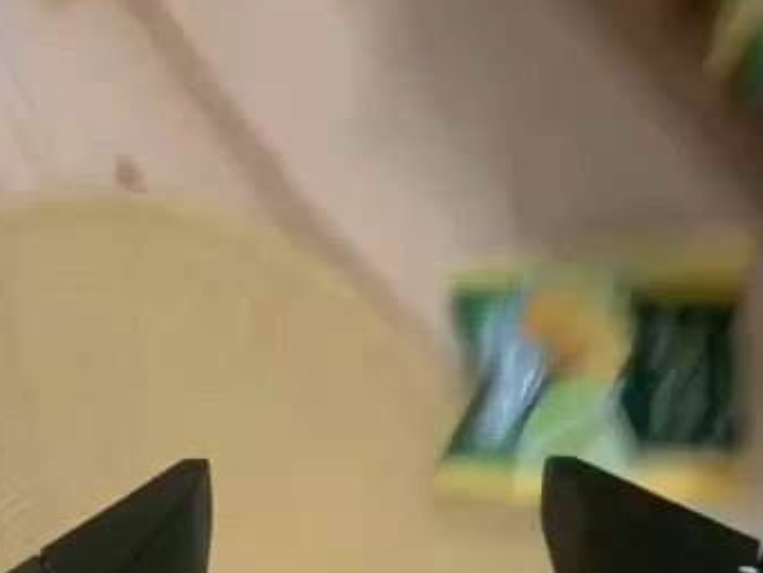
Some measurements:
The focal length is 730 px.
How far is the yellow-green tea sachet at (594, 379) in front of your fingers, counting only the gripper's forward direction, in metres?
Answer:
0.096 metres
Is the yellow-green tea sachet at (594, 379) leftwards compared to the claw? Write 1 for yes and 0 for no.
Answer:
0
